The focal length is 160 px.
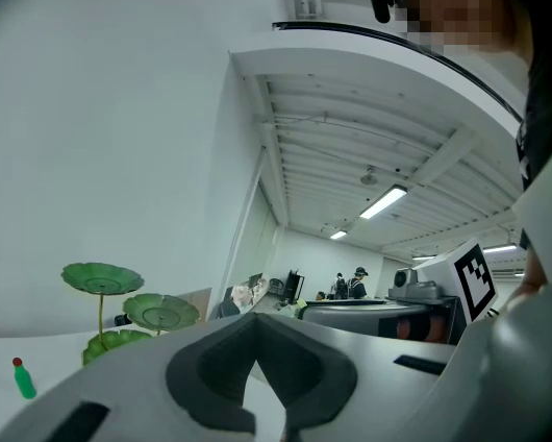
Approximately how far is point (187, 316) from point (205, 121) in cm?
102.7

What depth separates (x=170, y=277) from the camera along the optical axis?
2.582 feet

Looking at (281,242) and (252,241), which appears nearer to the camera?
(252,241)

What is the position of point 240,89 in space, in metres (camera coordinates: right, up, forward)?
(-0.262, 1.106, 1.090)

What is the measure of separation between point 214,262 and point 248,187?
3.078 feet

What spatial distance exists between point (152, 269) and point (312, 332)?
899mm

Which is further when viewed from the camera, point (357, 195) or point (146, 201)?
point (357, 195)

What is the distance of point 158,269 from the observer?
0.69 m

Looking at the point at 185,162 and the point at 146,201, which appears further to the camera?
the point at 185,162

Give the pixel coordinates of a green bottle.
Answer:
(23, 379)

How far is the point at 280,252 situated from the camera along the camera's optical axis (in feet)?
18.26

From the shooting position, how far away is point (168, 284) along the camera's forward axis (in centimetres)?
77.6

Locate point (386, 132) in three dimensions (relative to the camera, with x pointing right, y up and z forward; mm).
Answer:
(1175, 928, 1408)

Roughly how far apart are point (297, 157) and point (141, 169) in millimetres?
2178

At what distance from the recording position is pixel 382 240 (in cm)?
465.2

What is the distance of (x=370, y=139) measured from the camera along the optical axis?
63.22 inches

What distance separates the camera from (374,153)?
178.6cm

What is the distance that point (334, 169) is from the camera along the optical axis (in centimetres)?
236.7
